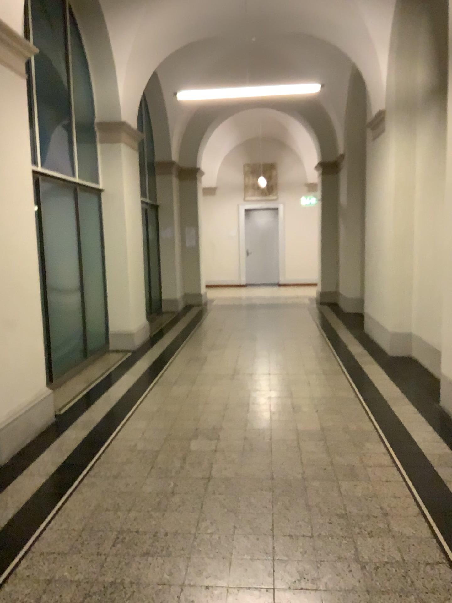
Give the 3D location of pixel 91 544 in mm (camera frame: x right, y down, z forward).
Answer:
(-669, 1251, 2533)

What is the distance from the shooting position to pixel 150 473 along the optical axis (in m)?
3.27

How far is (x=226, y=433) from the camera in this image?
154 inches

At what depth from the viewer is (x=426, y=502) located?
2.86 metres

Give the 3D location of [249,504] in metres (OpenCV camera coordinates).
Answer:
(0.14, 1.19, 2.87)

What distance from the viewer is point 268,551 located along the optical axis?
2.44 m

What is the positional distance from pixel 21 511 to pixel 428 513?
7.39ft

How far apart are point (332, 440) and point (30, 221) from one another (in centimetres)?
281

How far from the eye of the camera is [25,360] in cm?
388

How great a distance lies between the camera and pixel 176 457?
3508 mm

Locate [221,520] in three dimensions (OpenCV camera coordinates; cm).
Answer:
(-2, 121, 271)

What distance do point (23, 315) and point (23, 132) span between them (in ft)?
4.53

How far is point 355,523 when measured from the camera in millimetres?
2656

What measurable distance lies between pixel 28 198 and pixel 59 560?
8.40ft

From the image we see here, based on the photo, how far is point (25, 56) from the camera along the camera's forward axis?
3.69 m

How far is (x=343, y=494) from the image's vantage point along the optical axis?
2951mm

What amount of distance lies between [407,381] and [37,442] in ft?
11.1

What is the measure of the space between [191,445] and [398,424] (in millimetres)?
1642
